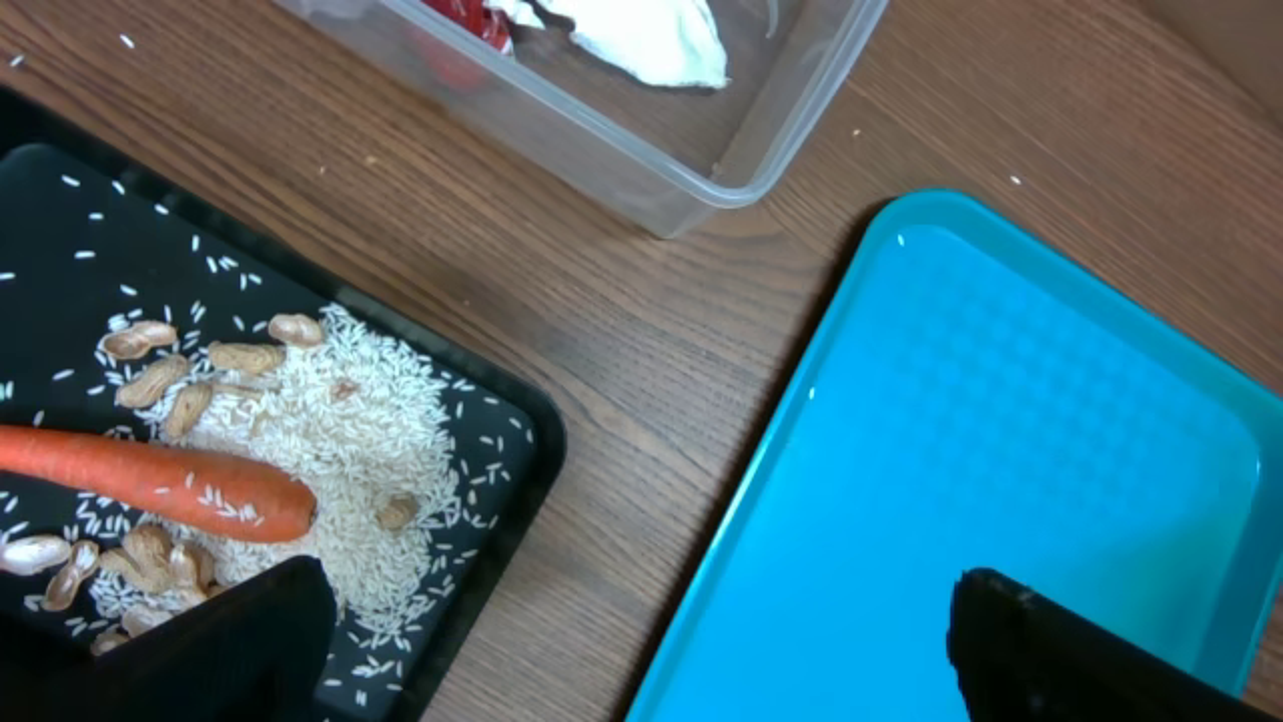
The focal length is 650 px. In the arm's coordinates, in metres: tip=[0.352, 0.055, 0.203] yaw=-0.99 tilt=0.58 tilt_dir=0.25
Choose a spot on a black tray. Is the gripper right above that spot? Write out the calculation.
Black tray: at (65, 289)
Where the gripper would land: (545, 476)
Offset right in the image: about -0.198 m
Offset up in the image: about 0.076 m
Image right, in the arm's axes = (cos(yaw), sin(yaw)) = (cos(-0.99), sin(-0.99)) = (0.549, -0.836)
Image up, in the arm's axes = (-sin(yaw), cos(yaw)) = (0.836, 0.549)
Move = offset right * image right + offset up * image up = -0.198 * (0.549, -0.836) + 0.076 * (0.836, 0.549) = (-0.045, 0.207) m
New position = tip + move = (0.352, 0.055) + (-0.045, 0.207) = (0.307, 0.262) m
Length of the move = sqrt((-0.045)^2 + 0.207^2) = 0.212 m
Lined up (within 0.02 m)? 0.212 >= 0.02, so no
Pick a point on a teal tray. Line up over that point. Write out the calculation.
Teal tray: at (1013, 432)
Where the gripper would land: (545, 476)
Offset right in the image: about 0.251 m
Offset up in the image: about 0.022 m
Image right, in the arm's axes = (cos(yaw), sin(yaw)) = (cos(-0.99), sin(-0.99)) = (0.549, -0.836)
Image up, in the arm's axes = (-sin(yaw), cos(yaw)) = (0.836, 0.549)
Move = offset right * image right + offset up * image up = 0.251 * (0.549, -0.836) + 0.022 * (0.836, 0.549) = (0.156, -0.198) m
New position = tip + move = (0.352, 0.055) + (0.156, -0.198) = (0.508, -0.143) m
Length of the move = sqrt(0.156^2 + (-0.198)^2) = 0.252 m
Lined up before moving (within 0.02 m)? 0.252 >= 0.02, so no
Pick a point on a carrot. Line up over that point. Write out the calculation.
Carrot: at (171, 482)
Where the gripper would land: (545, 476)
Offset right in the image: about -0.145 m
Offset up in the image: about 0.000 m
Image right, in the arm's axes = (cos(yaw), sin(yaw)) = (cos(-0.99), sin(-0.99)) = (0.549, -0.836)
Image up, in the arm's axes = (-sin(yaw), cos(yaw)) = (0.836, 0.549)
Move = offset right * image right + offset up * image up = -0.145 * (0.549, -0.836) + 0.000 * (0.836, 0.549) = (-0.080, 0.121) m
New position = tip + move = (0.352, 0.055) + (-0.080, 0.121) = (0.272, 0.176) m
Length of the move = sqrt((-0.080)^2 + 0.121^2) = 0.145 m
Lined up before moving (within 0.02 m)? 0.145 >= 0.02, so no
